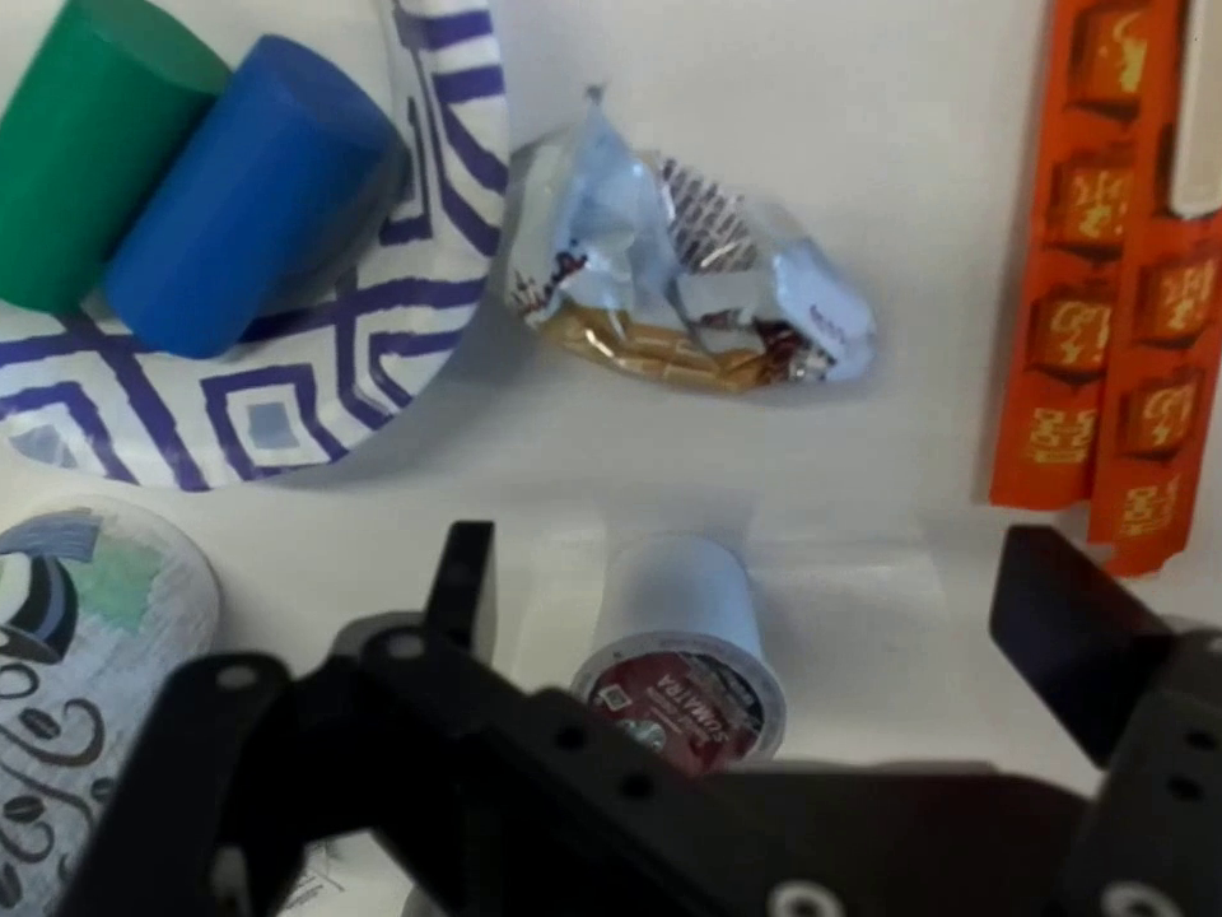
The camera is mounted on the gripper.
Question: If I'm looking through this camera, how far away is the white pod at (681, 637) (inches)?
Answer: 7.8 inches

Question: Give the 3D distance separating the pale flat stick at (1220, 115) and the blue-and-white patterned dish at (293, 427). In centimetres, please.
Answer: 18.0 centimetres

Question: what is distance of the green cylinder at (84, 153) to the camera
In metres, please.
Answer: 0.176 metres

